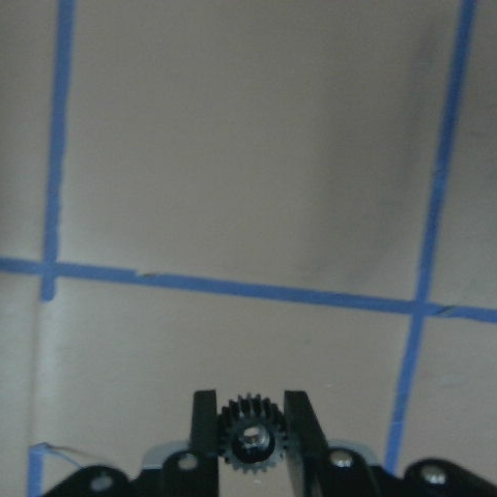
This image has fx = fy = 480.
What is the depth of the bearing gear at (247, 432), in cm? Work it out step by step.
Real size: about 1.8 cm
Endpoints: (218, 434), (285, 431)
Apparent size = sqrt((285 - 218)^2 + (434 - 431)^2) = 67 px
Depth = focal length * real size / apparent size = 480 * 1.8 / 67 = 12.9 cm
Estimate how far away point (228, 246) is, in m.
0.29
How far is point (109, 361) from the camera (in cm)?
29.5
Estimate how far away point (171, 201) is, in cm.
28.1
